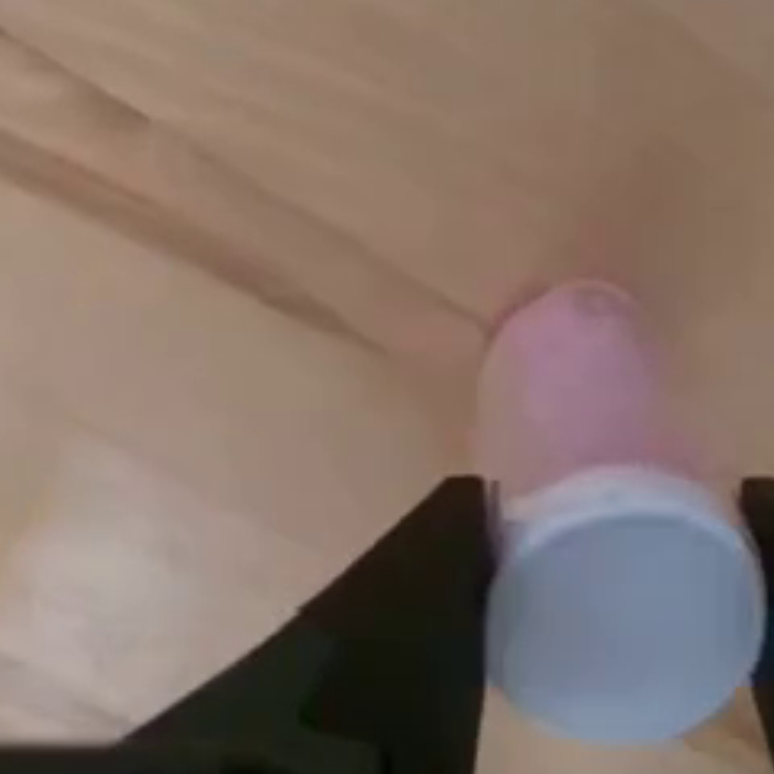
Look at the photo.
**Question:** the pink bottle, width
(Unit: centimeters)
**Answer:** The pink bottle: about 2.0 cm.

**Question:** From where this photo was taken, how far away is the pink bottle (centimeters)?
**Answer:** The pink bottle sits about 9.3 cm away.

